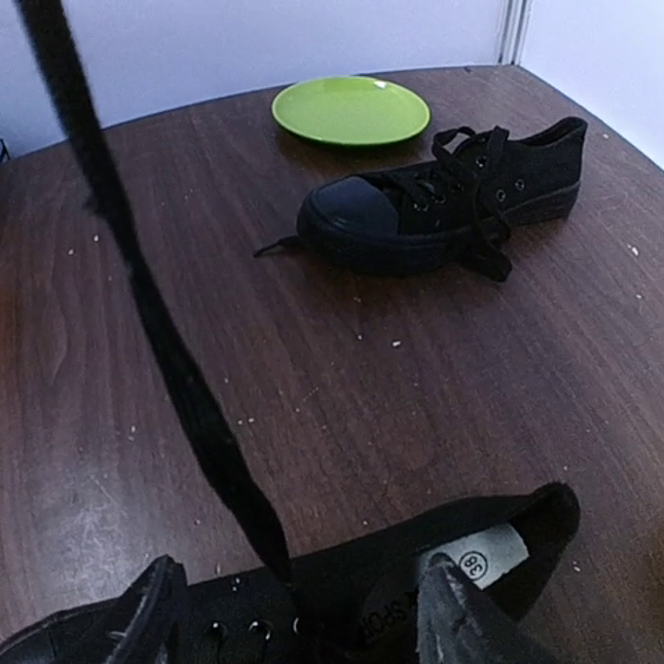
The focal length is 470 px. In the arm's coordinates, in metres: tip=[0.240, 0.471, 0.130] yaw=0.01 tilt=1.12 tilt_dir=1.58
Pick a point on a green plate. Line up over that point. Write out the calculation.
Green plate: at (350, 108)
Going straight down, the gripper lands at: (305, 607)
Error right in the picture ≈ 0.056 m
Error up in the picture ≈ 0.429 m
Picture right, in the arm's axes = (cos(yaw), sin(yaw)) = (cos(0.01), sin(0.01)) = (1.000, 0.010)
Picture up, in the arm's axes = (-sin(yaw), cos(yaw)) = (-0.010, 1.000)
Move = error right * picture right + error up * picture up = 0.056 * (1.000, 0.010) + 0.429 * (-0.010, 1.000) = (0.052, 0.430) m
Target = tip + move = (0.240, 0.471) + (0.052, 0.430) = (0.292, 0.901) m
Length of the move = sqrt(0.052^2 + 0.430^2) = 0.433 m
Lined up before the move (within 0.02 m)? 0.433 >= 0.02, so no
